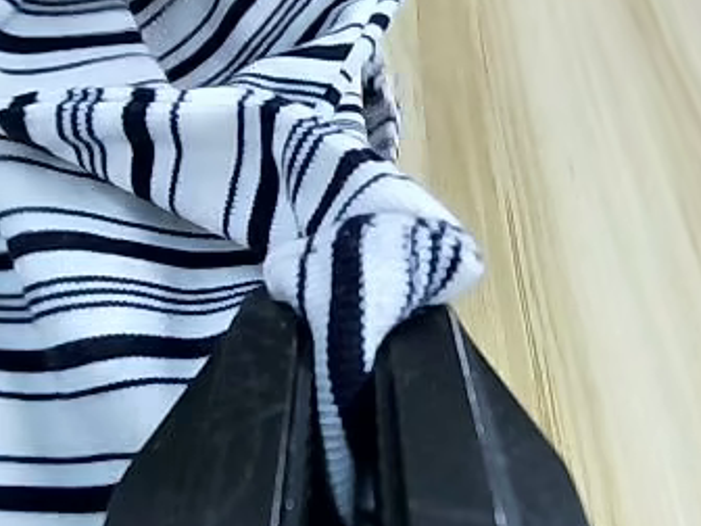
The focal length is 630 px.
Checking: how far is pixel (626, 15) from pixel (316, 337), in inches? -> 16.1 in
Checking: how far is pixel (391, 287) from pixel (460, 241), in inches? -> 0.4 in
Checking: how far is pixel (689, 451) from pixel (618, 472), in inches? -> 1.6 in
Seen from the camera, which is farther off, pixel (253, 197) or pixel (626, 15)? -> pixel (626, 15)
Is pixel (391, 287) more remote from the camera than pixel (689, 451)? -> no
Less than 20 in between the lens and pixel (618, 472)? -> yes
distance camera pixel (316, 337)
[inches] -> 2.8 in
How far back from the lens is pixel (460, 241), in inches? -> 3.0 in
